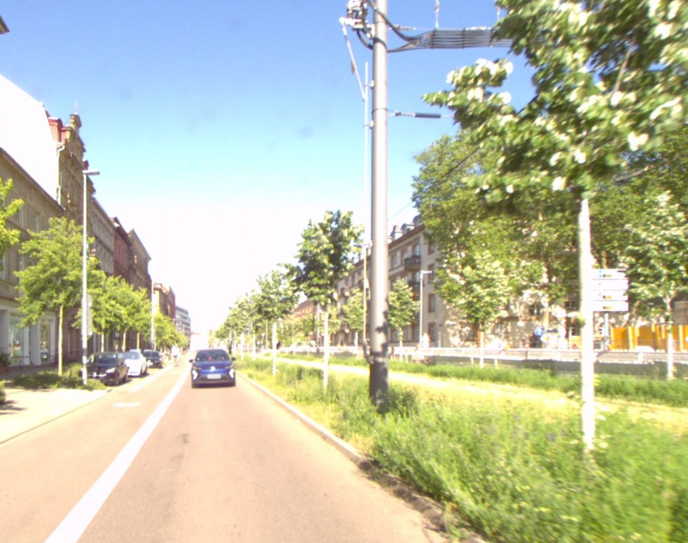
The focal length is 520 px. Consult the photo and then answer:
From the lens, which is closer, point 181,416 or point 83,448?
point 83,448

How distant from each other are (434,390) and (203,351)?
926cm

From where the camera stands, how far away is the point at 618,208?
152 ft

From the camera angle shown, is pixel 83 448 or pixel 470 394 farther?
pixel 470 394

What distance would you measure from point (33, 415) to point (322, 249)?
8.63 meters

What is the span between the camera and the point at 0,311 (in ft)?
80.2

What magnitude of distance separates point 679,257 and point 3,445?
17973 mm

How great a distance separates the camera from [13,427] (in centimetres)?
928

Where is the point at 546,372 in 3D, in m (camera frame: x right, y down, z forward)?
(7.73, 4.25, 23.44)

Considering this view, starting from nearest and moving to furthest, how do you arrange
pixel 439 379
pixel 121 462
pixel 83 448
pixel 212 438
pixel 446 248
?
pixel 121 462
pixel 83 448
pixel 212 438
pixel 439 379
pixel 446 248

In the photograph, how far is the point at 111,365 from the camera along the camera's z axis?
800 inches

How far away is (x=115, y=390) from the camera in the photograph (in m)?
19.1

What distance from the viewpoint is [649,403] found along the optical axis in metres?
15.3

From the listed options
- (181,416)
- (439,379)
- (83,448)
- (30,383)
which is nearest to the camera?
(83,448)

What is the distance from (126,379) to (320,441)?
17272 millimetres

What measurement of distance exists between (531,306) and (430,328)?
967 cm

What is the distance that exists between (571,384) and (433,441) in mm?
15527

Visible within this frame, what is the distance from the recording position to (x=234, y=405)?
14407 mm

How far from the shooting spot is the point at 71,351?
39.2m

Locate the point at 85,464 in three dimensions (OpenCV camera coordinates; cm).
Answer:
(-381, 281, 669)

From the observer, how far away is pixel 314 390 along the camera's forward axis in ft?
43.8

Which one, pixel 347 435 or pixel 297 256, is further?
pixel 297 256

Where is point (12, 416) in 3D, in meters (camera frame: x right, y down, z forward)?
(-7.98, 3.40, 10.62)
